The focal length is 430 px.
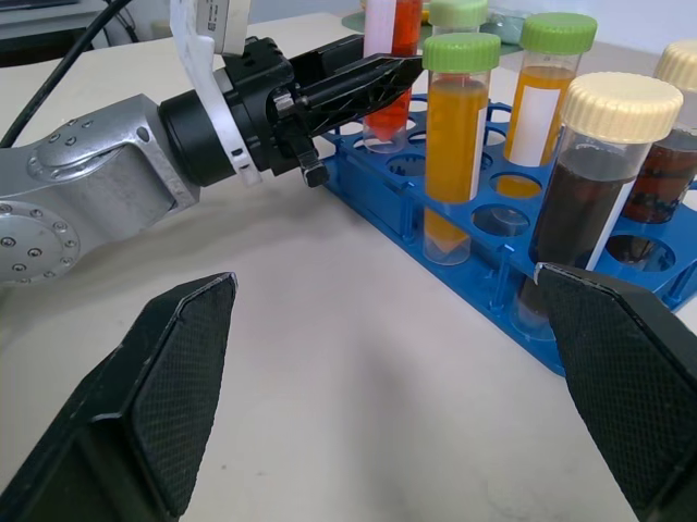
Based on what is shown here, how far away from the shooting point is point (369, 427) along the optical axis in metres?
0.18

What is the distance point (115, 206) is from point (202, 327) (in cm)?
16.1

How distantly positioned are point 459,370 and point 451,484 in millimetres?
53

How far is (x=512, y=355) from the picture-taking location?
20.6 centimetres

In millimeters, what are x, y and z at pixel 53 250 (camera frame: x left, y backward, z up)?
(142, -210, 5)

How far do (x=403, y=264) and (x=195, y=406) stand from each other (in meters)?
0.20

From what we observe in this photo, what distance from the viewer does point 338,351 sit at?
21.2 centimetres

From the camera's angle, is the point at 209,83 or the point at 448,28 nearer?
the point at 209,83

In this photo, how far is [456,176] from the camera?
22.5 centimetres

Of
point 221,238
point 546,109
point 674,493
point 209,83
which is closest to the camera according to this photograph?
point 674,493

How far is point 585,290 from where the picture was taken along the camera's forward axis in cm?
8.1

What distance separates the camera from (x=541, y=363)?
0.662 ft

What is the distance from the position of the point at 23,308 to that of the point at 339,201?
206 mm

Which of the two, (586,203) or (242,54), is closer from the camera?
(586,203)

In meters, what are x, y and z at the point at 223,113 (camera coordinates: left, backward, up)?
(0.057, -0.207, 0.071)

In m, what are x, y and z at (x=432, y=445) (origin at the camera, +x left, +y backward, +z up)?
(-0.036, -0.173, -0.075)

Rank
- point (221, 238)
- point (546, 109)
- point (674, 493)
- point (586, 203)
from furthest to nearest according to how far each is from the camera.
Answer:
1. point (221, 238)
2. point (546, 109)
3. point (586, 203)
4. point (674, 493)

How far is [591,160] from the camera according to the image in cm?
15.3

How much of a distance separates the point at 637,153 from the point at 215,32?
0.582 ft

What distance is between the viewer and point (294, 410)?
0.19 metres

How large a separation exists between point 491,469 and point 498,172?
16.2cm

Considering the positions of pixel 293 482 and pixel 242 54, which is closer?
pixel 293 482

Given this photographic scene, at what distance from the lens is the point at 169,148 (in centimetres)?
21.6
